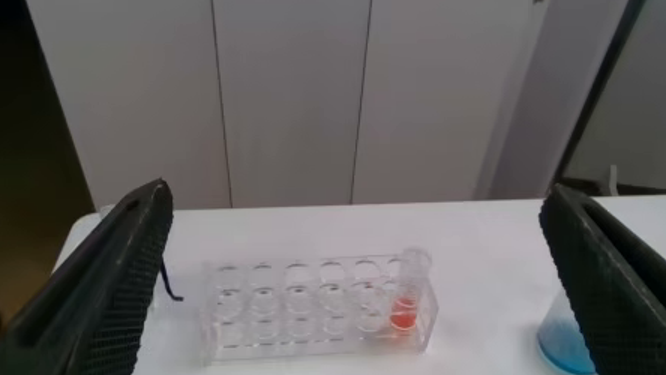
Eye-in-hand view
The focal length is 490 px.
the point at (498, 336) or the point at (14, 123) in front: The point at (498, 336).
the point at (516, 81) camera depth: 1172 mm.
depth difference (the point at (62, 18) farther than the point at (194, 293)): 495 mm.
